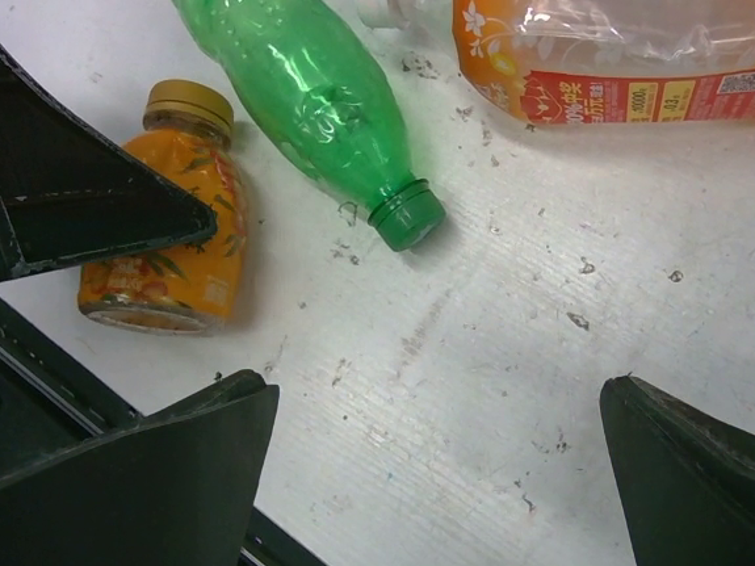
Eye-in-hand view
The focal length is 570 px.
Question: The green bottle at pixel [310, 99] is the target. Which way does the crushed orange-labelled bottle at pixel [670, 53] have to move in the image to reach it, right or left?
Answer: left

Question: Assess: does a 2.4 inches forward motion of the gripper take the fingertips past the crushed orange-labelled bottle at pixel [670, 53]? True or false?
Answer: False

